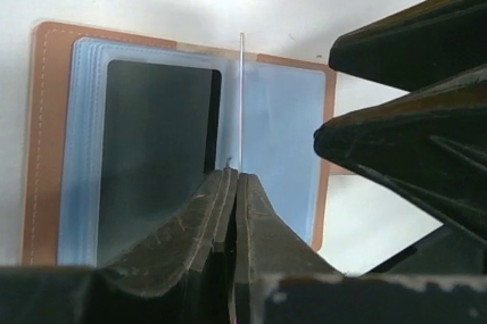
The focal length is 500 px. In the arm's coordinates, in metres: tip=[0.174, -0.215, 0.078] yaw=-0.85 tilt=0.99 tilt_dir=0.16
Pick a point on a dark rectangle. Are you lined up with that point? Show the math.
Dark rectangle: at (156, 146)
Going straight down, the gripper lands at: (142, 154)
Error right in the picture ~ 0.006 m
Error up in the picture ~ 0.003 m
Picture right, in the arm's axes = (cos(yaw), sin(yaw)) = (cos(-0.85), sin(-0.85)) = (0.660, -0.751)
Picture up, in the arm's axes = (-sin(yaw), cos(yaw)) = (0.751, 0.660)
Move = error right * picture right + error up * picture up = 0.006 * (0.660, -0.751) + 0.003 * (0.751, 0.660) = (0.006, -0.003) m
Target = tip + move = (0.174, -0.215) + (0.006, -0.003) = (0.180, -0.218) m
Distance to move = sqrt(0.006**2 + (-0.003)**2) = 0.007 m
Lined up (within 0.02 m)? 0.007 < 0.02, so yes
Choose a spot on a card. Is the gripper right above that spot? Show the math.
Card: at (240, 99)
Going straight down, the gripper lands at: (142, 154)
Error right in the picture ~ 0.053 m
Error up in the picture ~ 0.020 m
Picture right, in the arm's axes = (cos(yaw), sin(yaw)) = (cos(-0.85), sin(-0.85)) = (0.660, -0.751)
Picture up, in the arm's axes = (-sin(yaw), cos(yaw)) = (0.751, 0.660)
Move = error right * picture right + error up * picture up = 0.053 * (0.660, -0.751) + 0.020 * (0.751, 0.660) = (0.050, -0.027) m
Target = tip + move = (0.174, -0.215) + (0.050, -0.027) = (0.224, -0.242) m
Distance to move = sqrt(0.050**2 + (-0.027)**2) = 0.057 m
Lined up (within 0.02 m)? 0.057 >= 0.02, so no
